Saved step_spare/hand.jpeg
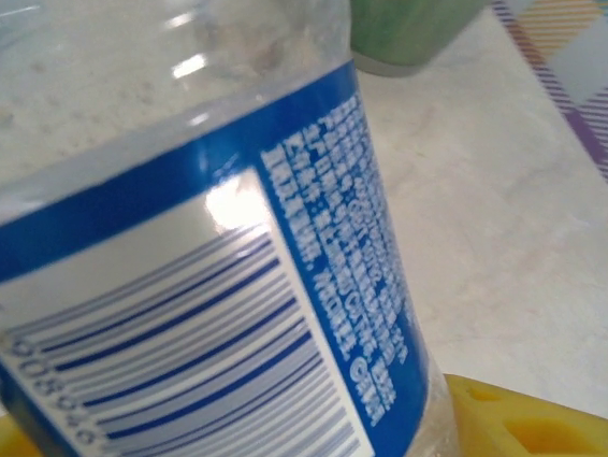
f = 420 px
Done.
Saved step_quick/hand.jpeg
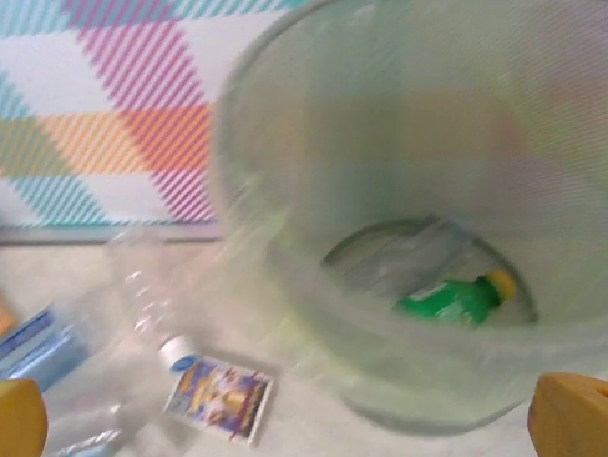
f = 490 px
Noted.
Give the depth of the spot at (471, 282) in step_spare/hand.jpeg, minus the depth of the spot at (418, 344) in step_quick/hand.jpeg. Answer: 19.3 centimetres.
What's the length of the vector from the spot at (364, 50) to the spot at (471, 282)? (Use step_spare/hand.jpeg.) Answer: About 24.4 centimetres.
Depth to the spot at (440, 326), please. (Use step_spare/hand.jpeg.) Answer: About 34.5 centimetres.
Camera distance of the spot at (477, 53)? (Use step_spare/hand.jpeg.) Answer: About 56.2 centimetres.
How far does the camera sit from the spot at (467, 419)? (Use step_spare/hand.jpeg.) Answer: About 7.2 centimetres.
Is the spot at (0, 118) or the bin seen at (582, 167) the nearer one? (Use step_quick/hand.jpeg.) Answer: The bin seen at (582, 167).
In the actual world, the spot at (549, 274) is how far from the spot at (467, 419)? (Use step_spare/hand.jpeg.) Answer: About 42.1 centimetres.
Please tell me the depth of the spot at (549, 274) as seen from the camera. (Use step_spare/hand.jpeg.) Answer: About 43.1 centimetres.
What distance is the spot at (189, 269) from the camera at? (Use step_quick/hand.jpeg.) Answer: About 54.4 centimetres.
